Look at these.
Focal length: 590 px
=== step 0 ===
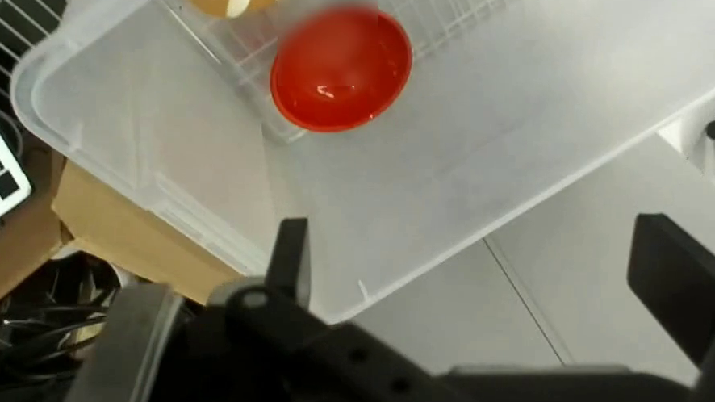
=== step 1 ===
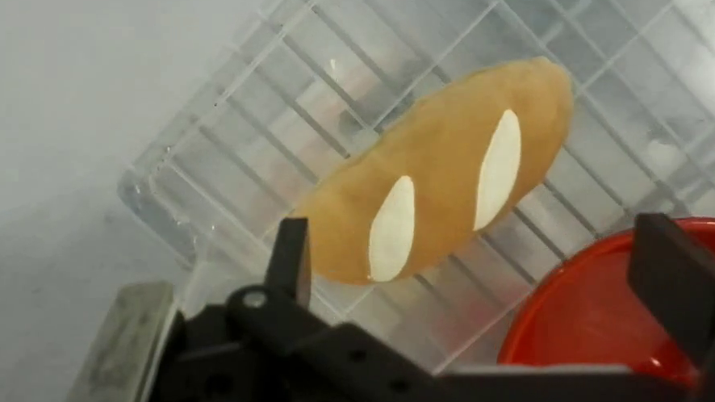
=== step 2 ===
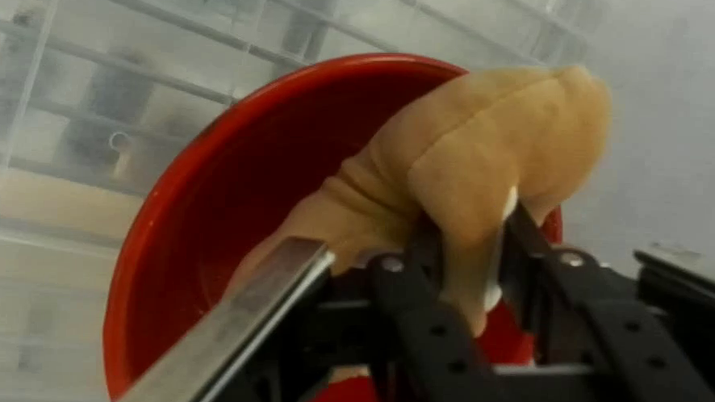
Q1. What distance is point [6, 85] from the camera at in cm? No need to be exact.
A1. 18 cm

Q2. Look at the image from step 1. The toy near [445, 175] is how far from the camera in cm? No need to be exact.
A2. 24 cm

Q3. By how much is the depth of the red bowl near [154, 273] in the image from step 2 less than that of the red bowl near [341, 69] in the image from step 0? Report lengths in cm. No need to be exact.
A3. 51 cm

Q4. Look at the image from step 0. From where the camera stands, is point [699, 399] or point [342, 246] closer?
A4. point [699, 399]

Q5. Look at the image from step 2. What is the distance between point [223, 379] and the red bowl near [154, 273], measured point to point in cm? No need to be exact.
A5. 9 cm

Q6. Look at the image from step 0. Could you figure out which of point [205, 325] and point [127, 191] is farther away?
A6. point [127, 191]

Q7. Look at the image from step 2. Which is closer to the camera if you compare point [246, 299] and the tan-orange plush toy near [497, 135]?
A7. point [246, 299]

